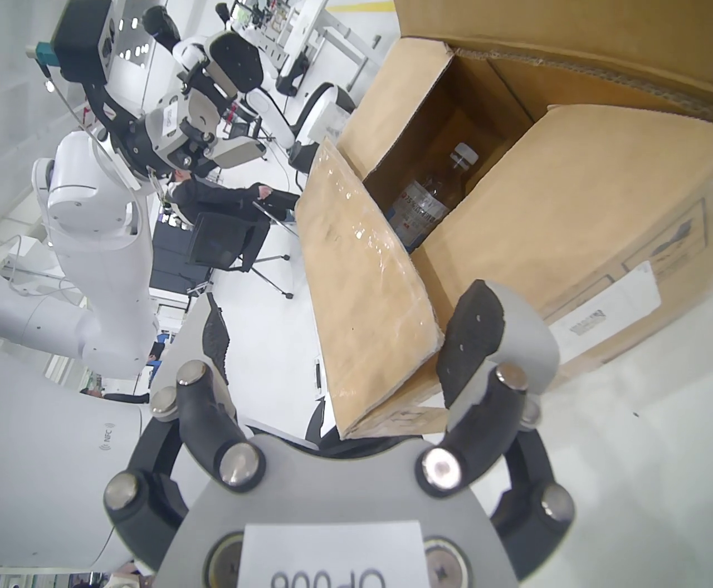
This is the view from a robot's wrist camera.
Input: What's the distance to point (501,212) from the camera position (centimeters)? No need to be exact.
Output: The depth of point (501,212) is 15 cm.
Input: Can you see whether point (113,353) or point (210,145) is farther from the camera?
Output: Of the two, point (113,353) and point (210,145), the farther is point (113,353).
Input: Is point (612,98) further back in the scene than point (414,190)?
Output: no
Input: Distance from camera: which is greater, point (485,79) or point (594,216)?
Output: Comparing how far point (485,79) and point (594,216) are from the camera, the farther is point (485,79).
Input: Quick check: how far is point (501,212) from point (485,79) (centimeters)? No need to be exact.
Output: From point (501,212) to point (485,79) it is 13 cm.
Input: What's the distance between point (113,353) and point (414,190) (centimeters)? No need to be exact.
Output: Taking depth into account, point (113,353) and point (414,190) are 51 cm apart.
